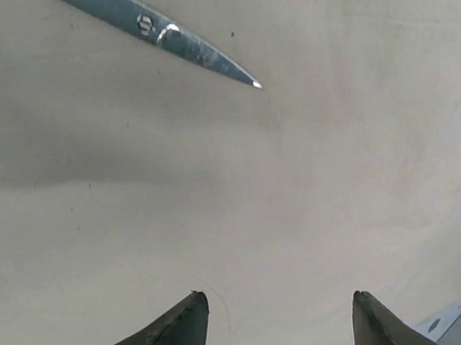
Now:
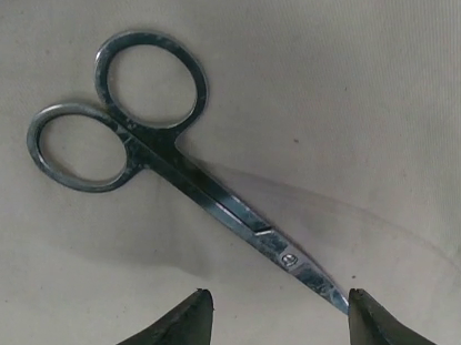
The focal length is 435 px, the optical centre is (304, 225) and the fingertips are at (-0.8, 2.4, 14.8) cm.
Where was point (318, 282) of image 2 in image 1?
[194, 49]
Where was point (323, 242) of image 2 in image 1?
out of view
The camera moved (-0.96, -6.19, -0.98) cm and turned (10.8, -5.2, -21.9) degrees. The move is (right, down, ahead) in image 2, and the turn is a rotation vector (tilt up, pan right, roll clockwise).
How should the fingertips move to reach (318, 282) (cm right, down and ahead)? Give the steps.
Same point in image 1: (194, 49)
Lens distortion: small
Without the rotation = (194, 49) rotated by (-10.8, 5.2, 21.9) degrees = (293, 120)
Disparity in y = 120 - 282 = -162 px
Pixels from centre = 120 - 225 = -105 px
Depth = (focal length × move down - pixels from centre × move ahead) / disparity = (435 × (-6.19) - (-105) × (-0.98)) / (-162) = (-2692.65 - 102.9) / (-162) = -2795.55 / (-162) = 17.3 cm
Right of the camera = (x - centre x) × depth / focal length = (318 - 304) × 17.3 / 435 = 0.6 cm
Down from the camera = (y - centre y) × depth / focal length = (282 - 225) × 17.3 / 435 = 2.3 cm
From the fingertips = (right, down, depth) - fingertips = (0.6, 2.3, 17.3) - (-0.8, 2.4, 14.8) = (1.4, -0.1, 2.5) cm
Between the fingers? no
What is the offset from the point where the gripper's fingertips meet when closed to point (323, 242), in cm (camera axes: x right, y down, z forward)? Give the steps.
Same point in image 1: out of view, so can't triangulate
Depth by eye ≈ 16.0 cm
Right of the camera = (x - centre x) × depth / focal length = (323 - 304) × 16.0 / 435 = 0.7 cm
Down from the camera = (y - centre y) × depth / focal length = (242 - 225) × 16.0 / 435 = 0.6 cm
From the fingertips = (right, down, depth) - fingertips = (0.7, 0.6, 16.0) - (-0.8, 2.4, 14.8) = (1.5, -1.8, 1.2) cm
Between the fingers? no
